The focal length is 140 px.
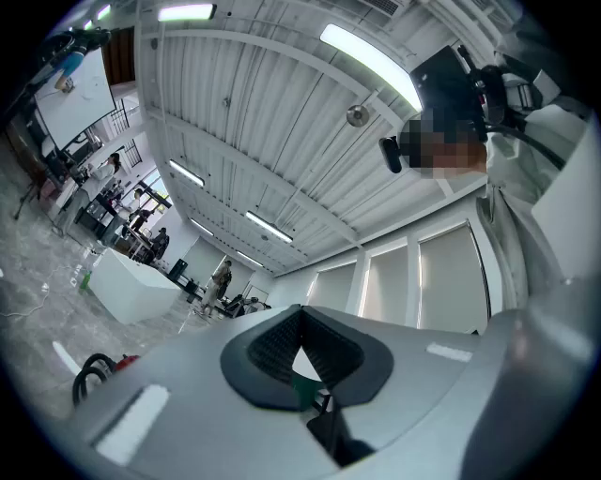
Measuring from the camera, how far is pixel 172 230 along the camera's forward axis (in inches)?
179.15

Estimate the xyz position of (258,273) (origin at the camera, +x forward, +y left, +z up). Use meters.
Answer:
(5.088, 1.504, -1.360)

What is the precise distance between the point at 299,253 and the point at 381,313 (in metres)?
2.818

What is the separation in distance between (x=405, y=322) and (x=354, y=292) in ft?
3.051

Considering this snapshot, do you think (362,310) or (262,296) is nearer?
(362,310)

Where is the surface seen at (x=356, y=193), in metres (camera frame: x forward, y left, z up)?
(2.019, -0.877, 0.667)

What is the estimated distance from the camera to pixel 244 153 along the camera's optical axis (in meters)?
2.141

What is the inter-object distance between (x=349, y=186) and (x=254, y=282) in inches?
177.37

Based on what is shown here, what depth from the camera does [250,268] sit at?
17.358 ft

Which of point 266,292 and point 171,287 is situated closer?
point 171,287

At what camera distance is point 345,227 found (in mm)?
2555

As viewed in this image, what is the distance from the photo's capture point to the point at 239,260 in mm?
5277

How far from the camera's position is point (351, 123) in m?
0.986

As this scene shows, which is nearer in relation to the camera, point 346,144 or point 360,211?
point 346,144

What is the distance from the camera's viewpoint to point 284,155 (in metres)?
1.949

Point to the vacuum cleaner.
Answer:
(101, 367)

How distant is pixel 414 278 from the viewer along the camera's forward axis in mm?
1483

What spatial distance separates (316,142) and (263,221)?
6.265 ft
